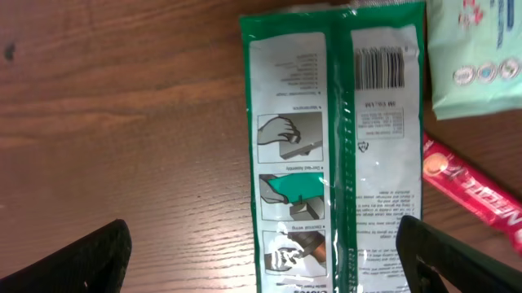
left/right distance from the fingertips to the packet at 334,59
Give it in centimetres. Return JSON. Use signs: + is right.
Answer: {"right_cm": 5.7}
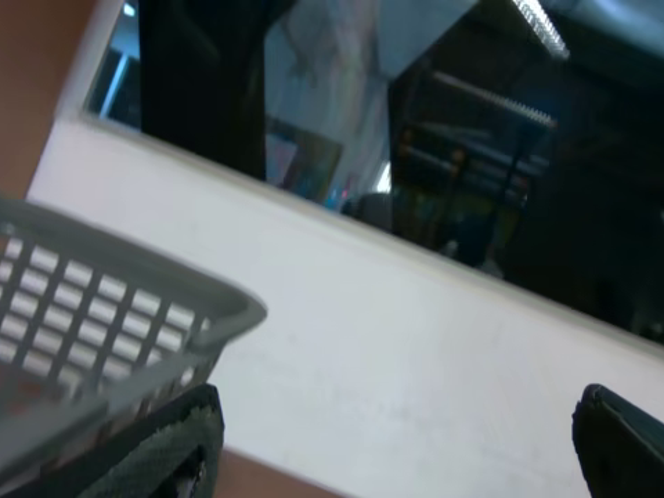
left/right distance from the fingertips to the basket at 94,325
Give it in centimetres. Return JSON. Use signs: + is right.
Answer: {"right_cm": -28.9}
